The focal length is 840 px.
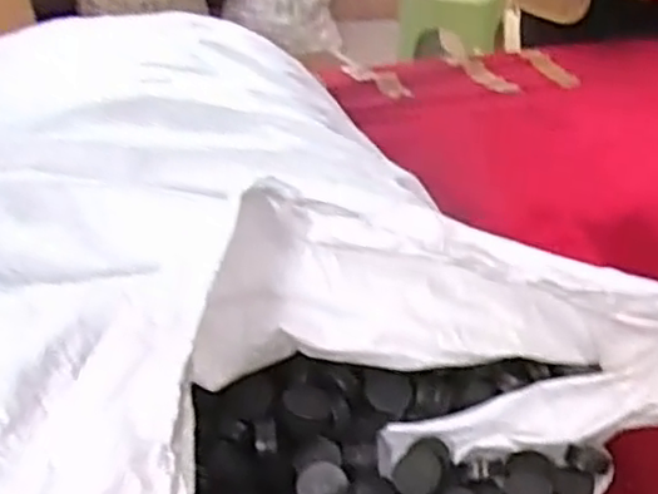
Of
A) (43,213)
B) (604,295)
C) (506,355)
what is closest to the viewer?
(604,295)

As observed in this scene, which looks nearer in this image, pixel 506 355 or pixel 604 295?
pixel 604 295

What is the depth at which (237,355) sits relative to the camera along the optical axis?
1.768ft

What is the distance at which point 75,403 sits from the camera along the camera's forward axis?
1.550 ft

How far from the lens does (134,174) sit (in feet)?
2.12

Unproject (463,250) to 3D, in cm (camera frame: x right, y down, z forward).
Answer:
(8.2, 0.2, 50.3)

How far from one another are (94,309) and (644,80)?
1031mm

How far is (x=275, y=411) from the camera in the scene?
54.6 centimetres

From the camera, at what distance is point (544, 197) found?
88.9cm

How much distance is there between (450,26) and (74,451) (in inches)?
102.92

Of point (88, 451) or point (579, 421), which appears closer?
point (88, 451)

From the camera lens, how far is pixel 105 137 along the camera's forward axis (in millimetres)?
663

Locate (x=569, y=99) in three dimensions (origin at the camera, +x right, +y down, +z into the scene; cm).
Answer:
(33.1, -20.0, 114.7)

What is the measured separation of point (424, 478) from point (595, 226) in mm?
417

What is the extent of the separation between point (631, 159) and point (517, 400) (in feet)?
1.74

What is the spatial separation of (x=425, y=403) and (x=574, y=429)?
0.10m

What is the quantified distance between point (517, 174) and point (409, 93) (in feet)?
1.18

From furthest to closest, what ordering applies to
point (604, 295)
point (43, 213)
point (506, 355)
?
1. point (43, 213)
2. point (506, 355)
3. point (604, 295)

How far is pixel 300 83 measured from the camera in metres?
0.83

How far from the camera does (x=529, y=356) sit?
57.6 cm

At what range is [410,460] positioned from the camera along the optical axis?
0.56 metres

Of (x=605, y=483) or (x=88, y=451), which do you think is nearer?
(x=88, y=451)

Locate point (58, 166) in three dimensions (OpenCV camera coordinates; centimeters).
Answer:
(-18.9, -5.4, 65.3)
